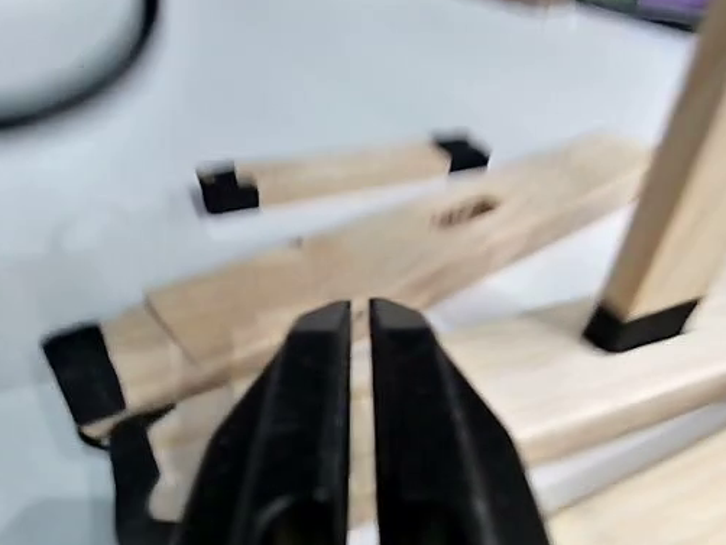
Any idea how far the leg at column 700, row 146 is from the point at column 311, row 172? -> 156 mm
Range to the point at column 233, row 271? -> 147 mm
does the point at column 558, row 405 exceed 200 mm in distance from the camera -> no
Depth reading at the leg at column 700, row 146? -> 86 mm
